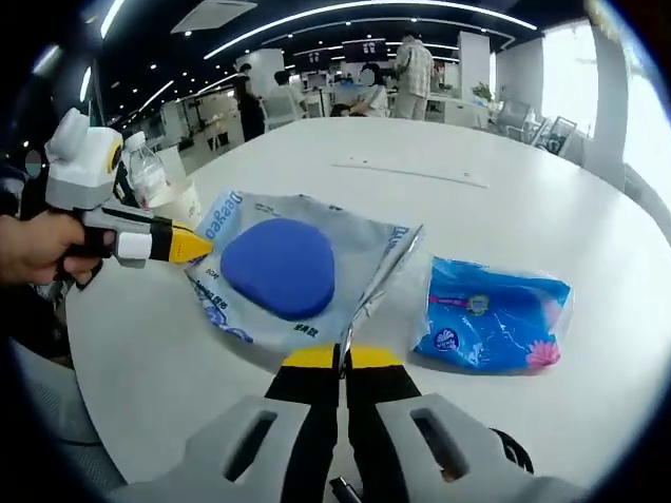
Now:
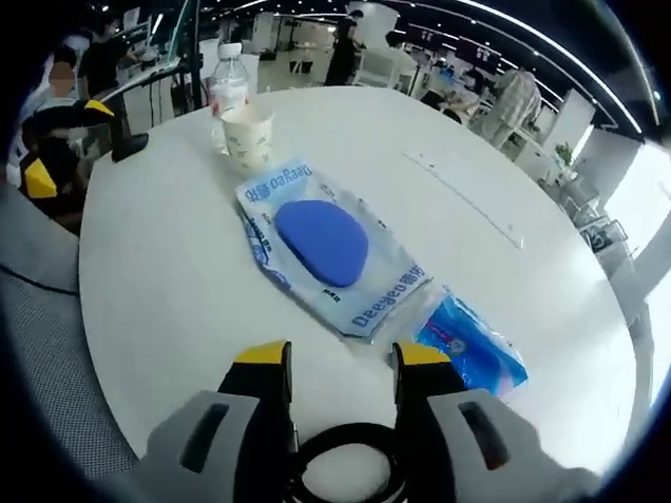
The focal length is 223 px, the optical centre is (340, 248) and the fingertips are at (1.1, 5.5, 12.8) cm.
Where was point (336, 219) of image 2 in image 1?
[283, 233]
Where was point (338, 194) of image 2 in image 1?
[276, 206]
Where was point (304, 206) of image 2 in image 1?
[245, 237]
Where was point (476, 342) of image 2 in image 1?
[497, 286]
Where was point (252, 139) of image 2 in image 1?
[183, 213]
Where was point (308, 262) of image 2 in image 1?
[269, 302]
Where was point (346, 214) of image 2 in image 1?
[293, 221]
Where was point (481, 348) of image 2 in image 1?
[506, 289]
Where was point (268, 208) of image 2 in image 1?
[211, 262]
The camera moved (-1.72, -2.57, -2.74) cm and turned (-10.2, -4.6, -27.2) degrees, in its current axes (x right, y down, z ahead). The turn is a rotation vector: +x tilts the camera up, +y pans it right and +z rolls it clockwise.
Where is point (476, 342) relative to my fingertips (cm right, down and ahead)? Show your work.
In image 1: (497, 286)
Lens distortion: too large to triangulate
Depth ≈ 15.3 cm
Right of the camera ≈ 11.6 cm
Down from the camera ≈ 8.1 cm
Offset = (right, down, depth) - fingertips = (11.6, 8.1, 15.3) - (1.1, 5.5, 12.8) = (10.5, 2.6, 2.5) cm
Would the fingertips close on that exact spot? no
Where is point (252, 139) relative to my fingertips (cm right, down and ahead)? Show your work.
In image 1: (183, 213)
Lens distortion: too large to triangulate
Depth ≈ 22.3 cm
Right of the camera ≈ -10.2 cm
Down from the camera ≈ -12.6 cm
Offset = (right, down, depth) - fingertips = (-10.2, -12.6, 22.3) - (1.1, 5.5, 12.8) = (-11.3, -18.1, 9.5) cm
Would the fingertips close on that exact spot? no
